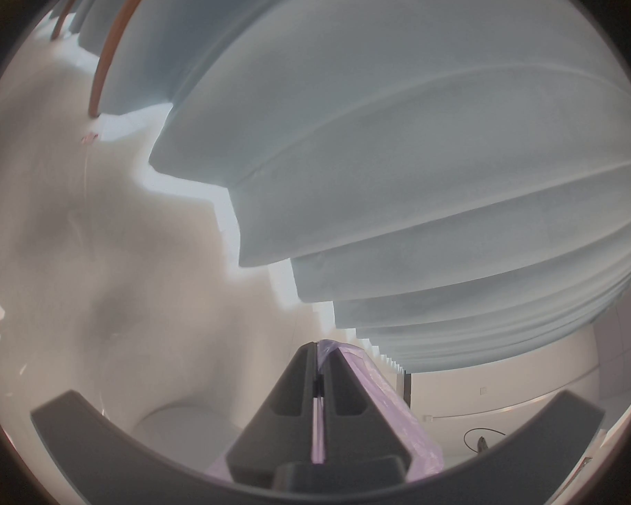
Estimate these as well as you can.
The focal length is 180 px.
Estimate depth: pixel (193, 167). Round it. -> 23 cm
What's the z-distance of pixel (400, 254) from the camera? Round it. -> 29 cm
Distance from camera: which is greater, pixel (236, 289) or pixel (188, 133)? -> pixel (236, 289)
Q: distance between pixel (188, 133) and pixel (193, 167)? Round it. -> 7 cm
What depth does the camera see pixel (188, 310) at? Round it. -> 23 cm
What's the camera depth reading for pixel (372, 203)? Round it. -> 17 cm
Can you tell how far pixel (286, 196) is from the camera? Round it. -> 22 cm
